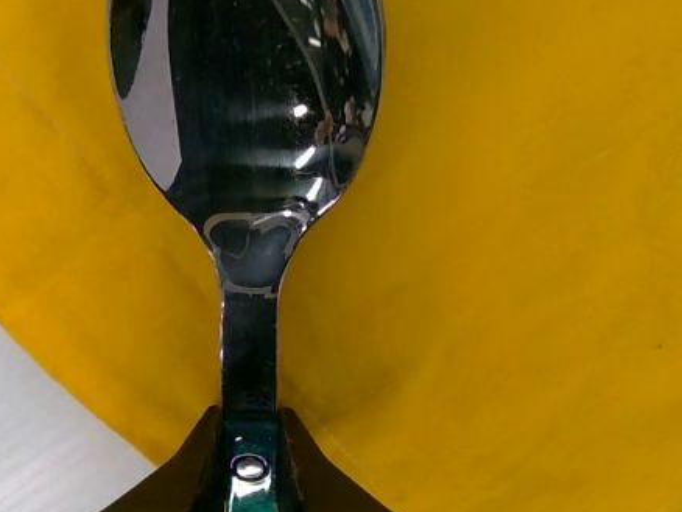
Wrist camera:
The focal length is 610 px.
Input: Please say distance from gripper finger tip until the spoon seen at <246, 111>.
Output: 7.7 cm
